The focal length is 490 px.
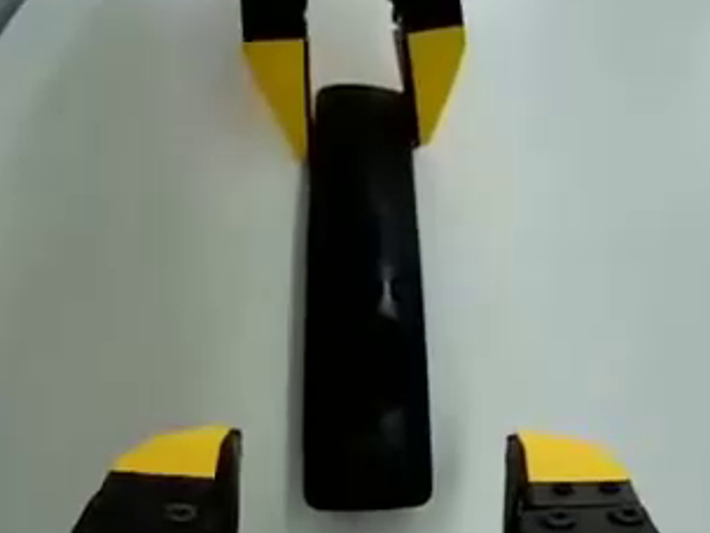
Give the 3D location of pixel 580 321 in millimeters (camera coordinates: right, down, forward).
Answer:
(83, 22, 169)

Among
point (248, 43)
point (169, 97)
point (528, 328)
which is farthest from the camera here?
point (169, 97)

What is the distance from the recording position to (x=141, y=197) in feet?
0.575

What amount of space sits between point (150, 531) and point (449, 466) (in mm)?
102

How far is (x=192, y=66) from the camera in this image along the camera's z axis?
20.1 centimetres

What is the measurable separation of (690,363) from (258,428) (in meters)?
0.165

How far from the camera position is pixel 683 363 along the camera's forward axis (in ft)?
0.539

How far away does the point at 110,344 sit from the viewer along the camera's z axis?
6.06 inches

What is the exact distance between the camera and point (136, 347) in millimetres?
155

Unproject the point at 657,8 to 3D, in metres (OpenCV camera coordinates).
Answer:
(0.205, -0.166, 0.252)

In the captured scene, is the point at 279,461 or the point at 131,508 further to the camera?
the point at 279,461

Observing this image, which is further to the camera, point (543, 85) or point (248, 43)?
point (543, 85)

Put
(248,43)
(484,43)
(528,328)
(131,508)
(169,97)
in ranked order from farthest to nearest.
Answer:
(484,43)
(169,97)
(528,328)
(248,43)
(131,508)

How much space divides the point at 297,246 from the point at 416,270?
0.044 m

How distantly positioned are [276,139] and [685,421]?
7.83 inches

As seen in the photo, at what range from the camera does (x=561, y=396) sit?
15.9cm

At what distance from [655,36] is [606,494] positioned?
278mm

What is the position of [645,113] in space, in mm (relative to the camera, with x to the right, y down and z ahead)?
(149, -74, 212)

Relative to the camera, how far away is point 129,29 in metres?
0.208

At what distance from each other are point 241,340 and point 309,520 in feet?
0.205

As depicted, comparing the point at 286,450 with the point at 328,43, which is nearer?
the point at 286,450

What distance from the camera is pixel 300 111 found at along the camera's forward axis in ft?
0.531

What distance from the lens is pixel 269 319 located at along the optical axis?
0.534ft
